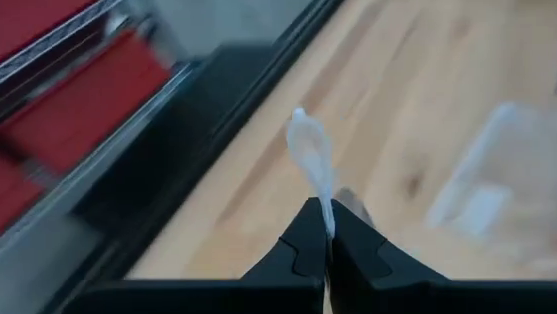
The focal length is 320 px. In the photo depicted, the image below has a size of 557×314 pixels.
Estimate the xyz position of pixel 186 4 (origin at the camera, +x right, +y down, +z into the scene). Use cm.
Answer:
(-78.5, -130.7, 280.9)

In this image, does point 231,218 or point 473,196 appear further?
point 231,218

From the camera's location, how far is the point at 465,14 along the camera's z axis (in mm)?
455

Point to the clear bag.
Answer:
[318,171]

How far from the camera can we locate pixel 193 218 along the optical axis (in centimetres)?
35.1

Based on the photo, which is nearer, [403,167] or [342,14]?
[403,167]

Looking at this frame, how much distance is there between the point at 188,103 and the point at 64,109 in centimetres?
54.2

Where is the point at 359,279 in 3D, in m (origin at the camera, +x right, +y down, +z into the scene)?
(0.016, 0.025, 0.064)

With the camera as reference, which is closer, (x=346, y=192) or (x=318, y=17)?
(x=346, y=192)

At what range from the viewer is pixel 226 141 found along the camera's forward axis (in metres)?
0.411

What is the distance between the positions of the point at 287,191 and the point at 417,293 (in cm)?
29.9

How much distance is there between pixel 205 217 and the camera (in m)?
0.347

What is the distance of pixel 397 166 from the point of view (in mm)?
319

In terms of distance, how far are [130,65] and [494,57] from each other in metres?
1.149

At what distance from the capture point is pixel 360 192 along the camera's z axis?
0.312m

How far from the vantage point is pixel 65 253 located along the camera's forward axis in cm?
126.0

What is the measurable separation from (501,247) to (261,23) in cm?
228.2

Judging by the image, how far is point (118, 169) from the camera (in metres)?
0.696
